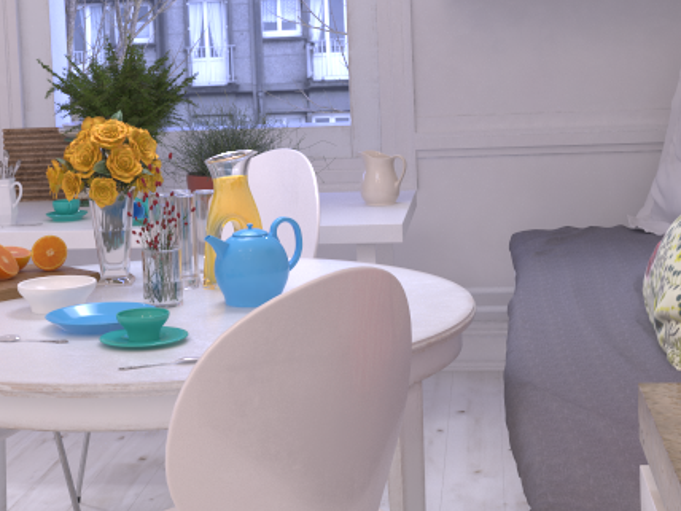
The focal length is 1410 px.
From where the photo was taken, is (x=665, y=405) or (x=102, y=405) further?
(x=102, y=405)

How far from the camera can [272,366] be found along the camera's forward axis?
164cm

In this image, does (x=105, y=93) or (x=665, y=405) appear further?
(x=105, y=93)

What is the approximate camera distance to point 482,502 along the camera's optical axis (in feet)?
11.2

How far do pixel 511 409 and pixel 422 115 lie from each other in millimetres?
2285

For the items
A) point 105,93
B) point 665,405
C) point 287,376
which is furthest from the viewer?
point 105,93

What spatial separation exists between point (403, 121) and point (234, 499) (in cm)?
308

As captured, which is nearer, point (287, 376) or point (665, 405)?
point (665, 405)

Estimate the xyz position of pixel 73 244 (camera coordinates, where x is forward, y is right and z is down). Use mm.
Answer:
(3770, -717, -29)

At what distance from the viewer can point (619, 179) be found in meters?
4.60

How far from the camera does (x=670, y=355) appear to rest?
2.64 meters

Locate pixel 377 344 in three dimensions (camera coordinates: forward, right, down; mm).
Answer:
(1767, 45, 109)

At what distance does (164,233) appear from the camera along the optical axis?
2.64 m

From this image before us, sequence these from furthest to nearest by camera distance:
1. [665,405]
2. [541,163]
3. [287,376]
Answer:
1. [541,163]
2. [287,376]
3. [665,405]

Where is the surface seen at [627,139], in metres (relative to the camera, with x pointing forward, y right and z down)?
(4.55, 0.91, -0.37)

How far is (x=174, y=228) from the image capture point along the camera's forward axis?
2.84 meters

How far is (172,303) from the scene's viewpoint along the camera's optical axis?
2.61 metres

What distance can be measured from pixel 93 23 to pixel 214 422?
6.76 meters

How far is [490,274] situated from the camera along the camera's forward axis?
4.69 metres

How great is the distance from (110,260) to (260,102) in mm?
5273

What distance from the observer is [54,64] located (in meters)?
4.79

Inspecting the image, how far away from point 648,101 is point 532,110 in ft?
1.20

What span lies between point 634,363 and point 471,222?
6.60ft
